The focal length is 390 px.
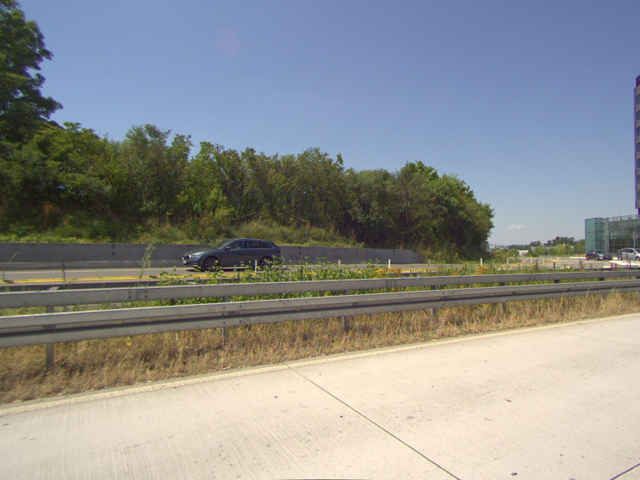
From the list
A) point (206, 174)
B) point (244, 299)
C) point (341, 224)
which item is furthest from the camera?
point (341, 224)

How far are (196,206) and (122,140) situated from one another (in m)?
5.59

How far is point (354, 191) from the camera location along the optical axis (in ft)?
95.3

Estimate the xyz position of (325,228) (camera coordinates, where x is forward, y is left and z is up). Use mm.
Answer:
(27614, -379, 798)

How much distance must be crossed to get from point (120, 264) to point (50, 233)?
3.14 meters

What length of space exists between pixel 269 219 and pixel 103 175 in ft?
31.6

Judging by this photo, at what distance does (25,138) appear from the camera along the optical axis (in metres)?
18.7

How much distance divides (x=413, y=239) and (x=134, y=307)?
3271 cm

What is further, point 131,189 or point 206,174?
point 206,174

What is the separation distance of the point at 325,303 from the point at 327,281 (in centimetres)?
41

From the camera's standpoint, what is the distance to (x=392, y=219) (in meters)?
35.6

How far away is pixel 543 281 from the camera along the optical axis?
33.9 ft

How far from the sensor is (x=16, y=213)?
17988 millimetres

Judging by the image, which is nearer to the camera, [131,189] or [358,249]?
[131,189]

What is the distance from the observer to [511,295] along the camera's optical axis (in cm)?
806

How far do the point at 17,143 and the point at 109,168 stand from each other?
4.73 m

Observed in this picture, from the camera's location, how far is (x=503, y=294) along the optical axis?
314 inches

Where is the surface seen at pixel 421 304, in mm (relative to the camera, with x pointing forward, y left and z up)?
(6848, -1782, -1087)

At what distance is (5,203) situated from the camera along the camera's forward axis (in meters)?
17.4

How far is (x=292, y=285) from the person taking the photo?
5921 millimetres

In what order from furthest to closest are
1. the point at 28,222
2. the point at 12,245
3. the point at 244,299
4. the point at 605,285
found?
the point at 28,222
the point at 12,245
the point at 605,285
the point at 244,299

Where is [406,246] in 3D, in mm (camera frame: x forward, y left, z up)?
(32621, -7224, -534)

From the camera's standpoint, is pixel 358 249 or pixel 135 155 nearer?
pixel 135 155
